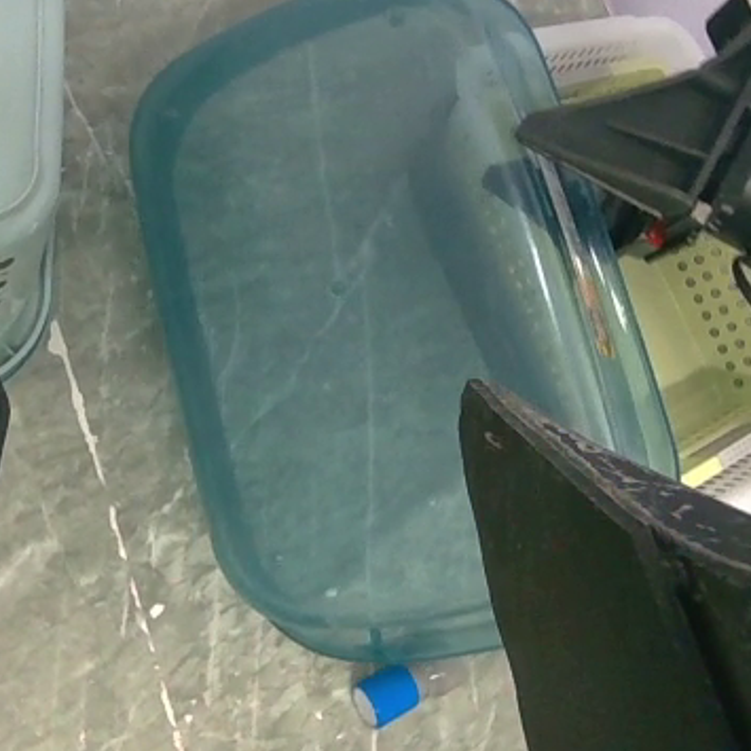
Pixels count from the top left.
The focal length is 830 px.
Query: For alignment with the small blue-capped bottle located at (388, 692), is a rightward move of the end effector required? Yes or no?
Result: Yes
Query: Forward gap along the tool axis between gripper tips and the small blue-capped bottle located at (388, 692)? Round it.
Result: 2 inches
